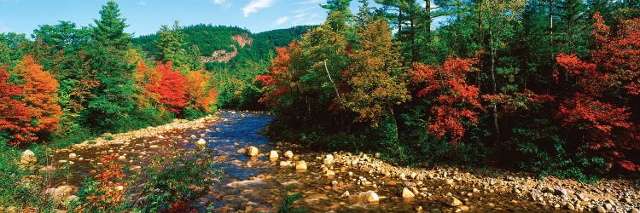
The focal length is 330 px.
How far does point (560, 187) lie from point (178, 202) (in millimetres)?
14952

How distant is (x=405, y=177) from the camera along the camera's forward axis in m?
16.5

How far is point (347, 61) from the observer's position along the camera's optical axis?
21.9 metres

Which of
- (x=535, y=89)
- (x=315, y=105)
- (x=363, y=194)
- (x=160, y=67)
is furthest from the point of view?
(x=160, y=67)

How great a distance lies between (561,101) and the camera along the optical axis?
15594 millimetres

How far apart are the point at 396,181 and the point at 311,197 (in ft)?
15.1

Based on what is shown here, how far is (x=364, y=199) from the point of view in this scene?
520 inches

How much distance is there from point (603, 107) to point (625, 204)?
3.97 meters

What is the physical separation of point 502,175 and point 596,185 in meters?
3.49

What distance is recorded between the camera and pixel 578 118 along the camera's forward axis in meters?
14.1

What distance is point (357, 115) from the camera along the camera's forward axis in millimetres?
24219

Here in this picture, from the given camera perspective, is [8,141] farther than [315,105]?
No

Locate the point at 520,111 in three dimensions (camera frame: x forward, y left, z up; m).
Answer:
(18.00, -11.04, -0.26)

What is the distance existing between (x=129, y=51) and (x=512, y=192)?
42.3 m

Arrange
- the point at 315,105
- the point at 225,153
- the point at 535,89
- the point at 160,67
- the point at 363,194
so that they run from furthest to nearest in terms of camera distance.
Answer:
the point at 160,67 > the point at 315,105 > the point at 225,153 > the point at 535,89 > the point at 363,194

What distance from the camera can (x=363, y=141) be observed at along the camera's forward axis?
21.5m

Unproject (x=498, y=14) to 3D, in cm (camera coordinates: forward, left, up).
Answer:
(1694, -928, 476)

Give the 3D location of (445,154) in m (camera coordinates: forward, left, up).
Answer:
(18.11, -6.98, -2.68)

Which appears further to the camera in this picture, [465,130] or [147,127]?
[147,127]

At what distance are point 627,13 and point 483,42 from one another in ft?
22.4

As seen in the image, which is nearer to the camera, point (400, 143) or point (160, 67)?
point (400, 143)

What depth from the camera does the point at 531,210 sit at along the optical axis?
39.7 ft

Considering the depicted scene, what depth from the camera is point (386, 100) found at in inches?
770
